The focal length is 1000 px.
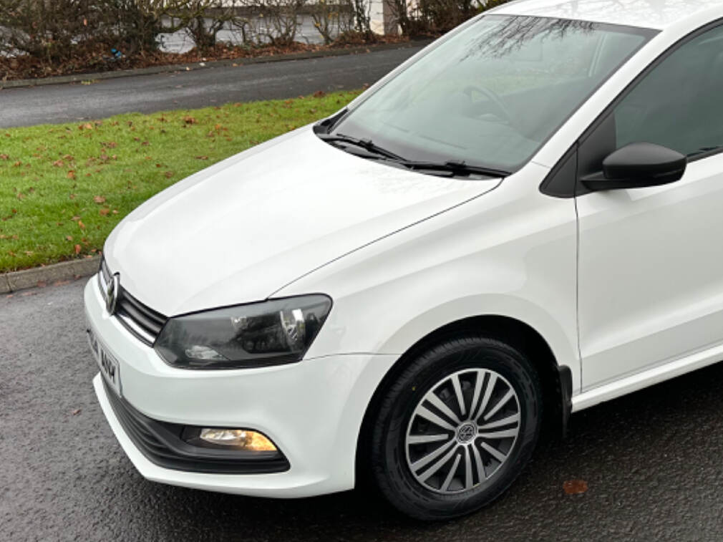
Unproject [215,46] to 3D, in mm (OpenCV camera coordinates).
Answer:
(-2892, -4521, 20680)

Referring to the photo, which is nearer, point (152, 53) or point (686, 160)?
point (686, 160)

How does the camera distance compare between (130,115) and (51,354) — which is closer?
(51,354)

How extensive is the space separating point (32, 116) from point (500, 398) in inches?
467

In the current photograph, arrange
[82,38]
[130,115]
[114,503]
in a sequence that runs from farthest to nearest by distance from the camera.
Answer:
[82,38], [130,115], [114,503]

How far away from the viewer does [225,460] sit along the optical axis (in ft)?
11.3

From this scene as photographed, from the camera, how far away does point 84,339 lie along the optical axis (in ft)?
19.4

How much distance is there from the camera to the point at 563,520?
367 centimetres

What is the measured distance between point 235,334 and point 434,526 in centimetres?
105

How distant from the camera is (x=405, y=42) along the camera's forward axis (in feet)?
70.7

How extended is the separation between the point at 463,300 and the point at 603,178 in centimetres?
74

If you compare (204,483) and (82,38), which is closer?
(204,483)

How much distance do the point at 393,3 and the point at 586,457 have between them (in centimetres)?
1877

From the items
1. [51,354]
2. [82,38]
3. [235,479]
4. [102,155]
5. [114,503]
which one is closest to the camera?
[235,479]

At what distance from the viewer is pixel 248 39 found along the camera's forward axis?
20891 mm

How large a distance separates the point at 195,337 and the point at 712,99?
2.27 m

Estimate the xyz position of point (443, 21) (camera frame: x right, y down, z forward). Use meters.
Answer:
(1.81, -5.46, 21.80)

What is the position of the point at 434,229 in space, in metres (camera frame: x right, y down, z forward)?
(0.26, -0.14, 3.47)

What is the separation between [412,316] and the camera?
133 inches

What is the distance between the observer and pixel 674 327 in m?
3.90

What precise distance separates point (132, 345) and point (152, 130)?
850 cm

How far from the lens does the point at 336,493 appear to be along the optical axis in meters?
3.93

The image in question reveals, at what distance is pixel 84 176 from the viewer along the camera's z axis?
9381 mm
